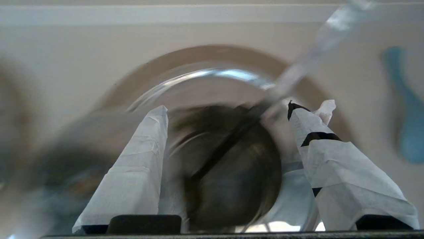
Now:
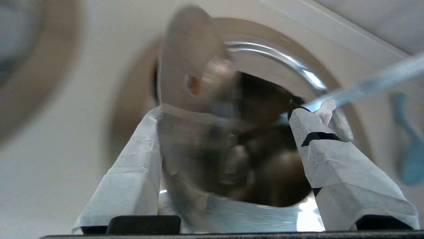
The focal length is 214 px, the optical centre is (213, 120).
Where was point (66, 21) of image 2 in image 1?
[34, 118]
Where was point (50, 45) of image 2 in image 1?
[27, 142]
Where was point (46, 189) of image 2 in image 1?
out of view
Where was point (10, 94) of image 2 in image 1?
[8, 188]
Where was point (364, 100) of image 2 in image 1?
[340, 75]
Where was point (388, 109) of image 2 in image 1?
[379, 73]
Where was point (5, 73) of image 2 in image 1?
[2, 174]
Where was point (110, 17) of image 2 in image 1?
[64, 101]
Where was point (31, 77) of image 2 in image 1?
[18, 170]
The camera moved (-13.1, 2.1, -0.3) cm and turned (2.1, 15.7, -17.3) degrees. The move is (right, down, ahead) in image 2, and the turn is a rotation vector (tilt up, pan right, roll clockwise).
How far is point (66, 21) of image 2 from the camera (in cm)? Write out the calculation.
In image 1: (34, 118)
Lens distortion: small
With the camera's turn undone = (34, 118) rotated by (-2.1, -15.7, 17.3) degrees = (-85, 44)
Parallax in x = -85 - 66 = -151 px
Pixels from centre = -85 - 213 = -298 px
Depth = (focal length × move right - pixels from centre × move ahead) / parallax = (214 × (-13.1) - (-298) × (-0.3)) / (-151) = (-2803.4 - 89.4) / (-151) = -2892.8 / (-151) = 19.2 cm
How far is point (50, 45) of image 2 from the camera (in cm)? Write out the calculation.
In image 1: (27, 142)
Lens distortion: small
With the camera's turn undone = (27, 142) rotated by (-2.1, -15.7, 17.3) degrees = (-110, 71)
Parallax in x = -110 - 50 = -160 px
Pixels from centre = -110 - 213 = -323 px
Depth = (focal length × move right - pixels from centre × move ahead) / parallax = (214 × (-13.1) - (-323) × (-0.3)) / (-160) = (-2803.4 - 96.9) / (-160) = -2900.3 / (-160) = 18.1 cm
